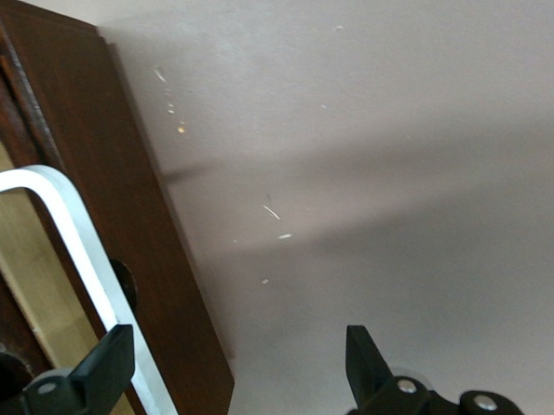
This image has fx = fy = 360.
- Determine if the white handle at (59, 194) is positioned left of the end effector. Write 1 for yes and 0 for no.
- 1
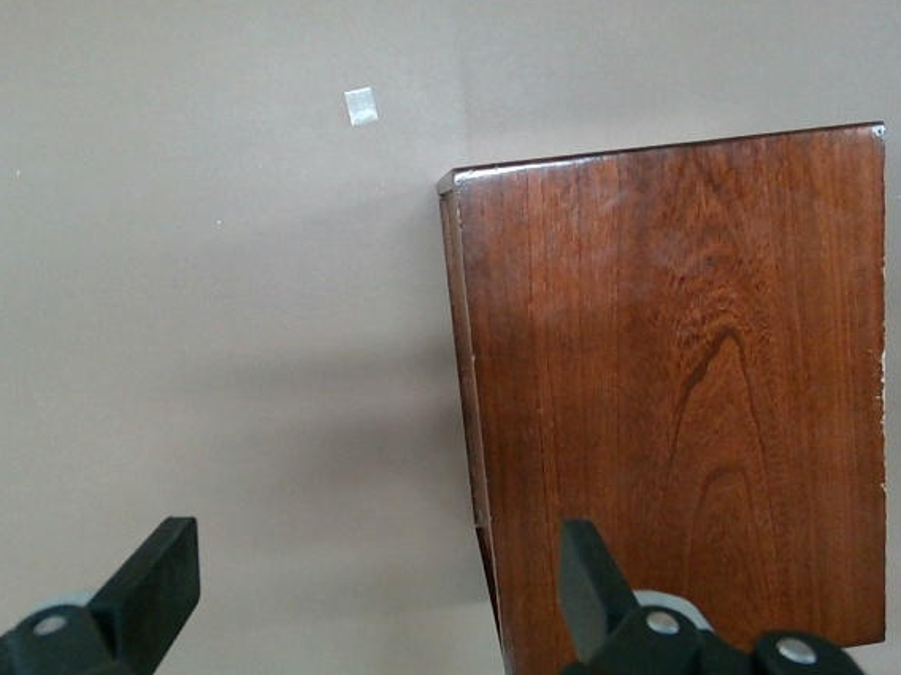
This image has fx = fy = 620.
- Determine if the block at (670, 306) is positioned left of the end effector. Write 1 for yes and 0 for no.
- 0
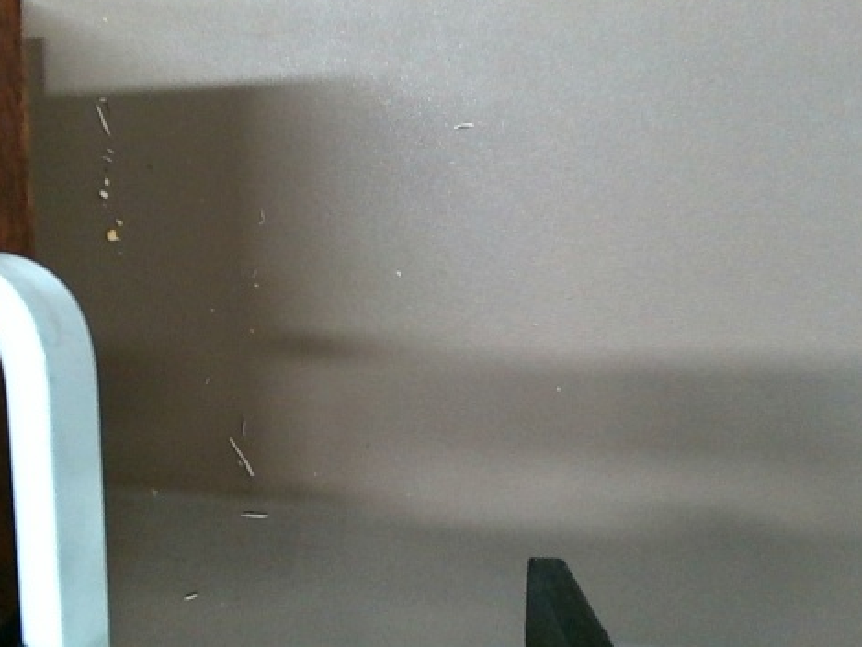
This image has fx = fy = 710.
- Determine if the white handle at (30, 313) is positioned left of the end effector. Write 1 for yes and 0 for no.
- 1
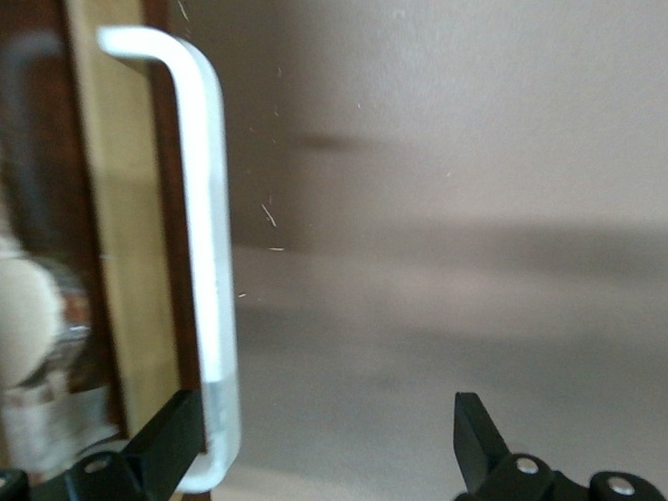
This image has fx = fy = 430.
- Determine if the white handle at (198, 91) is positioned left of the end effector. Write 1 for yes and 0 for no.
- 1
